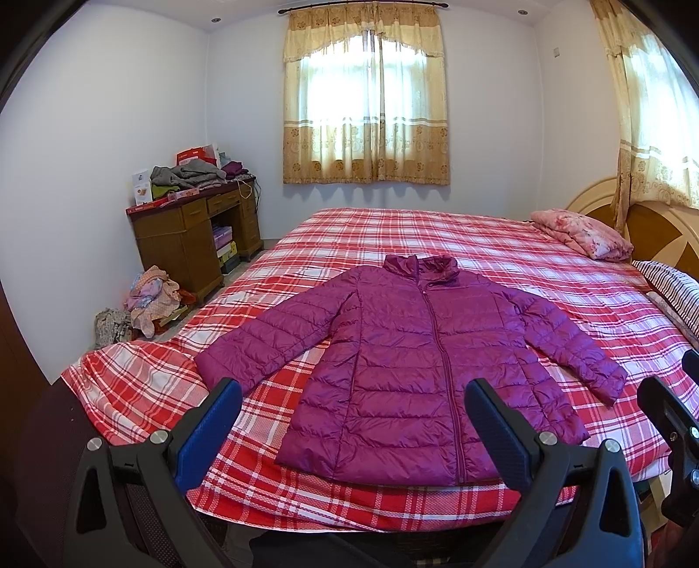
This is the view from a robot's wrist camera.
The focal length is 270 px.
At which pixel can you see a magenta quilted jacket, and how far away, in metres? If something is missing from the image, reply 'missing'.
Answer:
(x=420, y=363), 0.42 m
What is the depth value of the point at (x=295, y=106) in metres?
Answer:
The estimated depth of the point at (x=295, y=106) from the camera is 1.88 m.
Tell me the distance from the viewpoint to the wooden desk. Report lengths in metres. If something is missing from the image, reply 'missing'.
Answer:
In camera coordinates, the wooden desk has a depth of 1.56 m.
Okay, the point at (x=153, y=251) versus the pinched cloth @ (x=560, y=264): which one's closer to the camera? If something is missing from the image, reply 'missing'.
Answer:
missing
